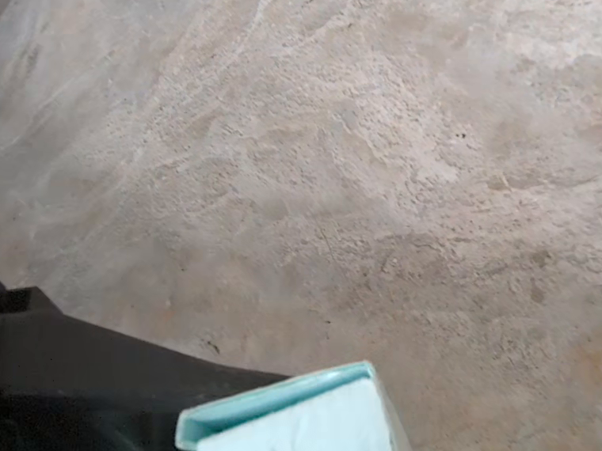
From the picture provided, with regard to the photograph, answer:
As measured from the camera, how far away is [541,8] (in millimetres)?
217

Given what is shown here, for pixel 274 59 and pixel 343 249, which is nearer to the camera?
pixel 343 249

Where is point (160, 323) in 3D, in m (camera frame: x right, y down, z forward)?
(-0.067, 0.047, 0.288)

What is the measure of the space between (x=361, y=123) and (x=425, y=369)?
112 millimetres

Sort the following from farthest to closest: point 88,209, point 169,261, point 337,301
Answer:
point 88,209 > point 169,261 > point 337,301

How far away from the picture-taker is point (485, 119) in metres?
0.217

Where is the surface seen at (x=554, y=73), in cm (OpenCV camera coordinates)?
(10.3, -5.8, 20.5)

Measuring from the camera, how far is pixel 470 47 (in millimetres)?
232

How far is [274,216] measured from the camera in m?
0.266

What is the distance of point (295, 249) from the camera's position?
253 millimetres

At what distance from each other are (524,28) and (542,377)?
0.450ft

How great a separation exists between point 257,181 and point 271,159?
0.041ft

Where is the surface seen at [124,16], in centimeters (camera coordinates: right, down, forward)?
(-10.9, -12.6, 39.3)

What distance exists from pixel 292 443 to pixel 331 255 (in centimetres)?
13.7

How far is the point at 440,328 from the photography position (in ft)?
0.658

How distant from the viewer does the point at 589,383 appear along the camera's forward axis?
0.163m

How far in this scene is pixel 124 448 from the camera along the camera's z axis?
150mm

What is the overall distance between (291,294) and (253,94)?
0.110 m

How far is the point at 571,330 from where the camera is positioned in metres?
0.171

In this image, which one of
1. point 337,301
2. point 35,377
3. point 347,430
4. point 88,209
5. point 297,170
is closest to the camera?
point 347,430

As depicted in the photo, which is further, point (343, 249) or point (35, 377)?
point (343, 249)

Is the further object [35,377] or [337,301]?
[337,301]

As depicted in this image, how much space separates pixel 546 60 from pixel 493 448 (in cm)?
14.6
